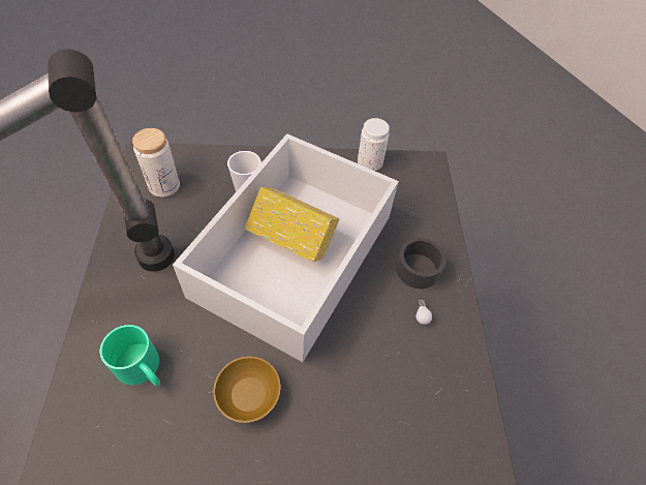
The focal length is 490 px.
What's the depth to the jar at (156,161)?
Options: 98 centimetres | 44 centimetres | 30 centimetres | 66 centimetres
98 centimetres
how far away is the jar at (156,161) from the spot at (155,191)
Options: 9 centimetres | 7 centimetres
9 centimetres
whats closer to the camera the bulb at (423,313) or the spot at (74,151)
Options: the spot at (74,151) | the bulb at (423,313)
the bulb at (423,313)
If I'm looking through this camera, how far away is the box at (291,223)?
Options: 94 centimetres | 183 centimetres
94 centimetres
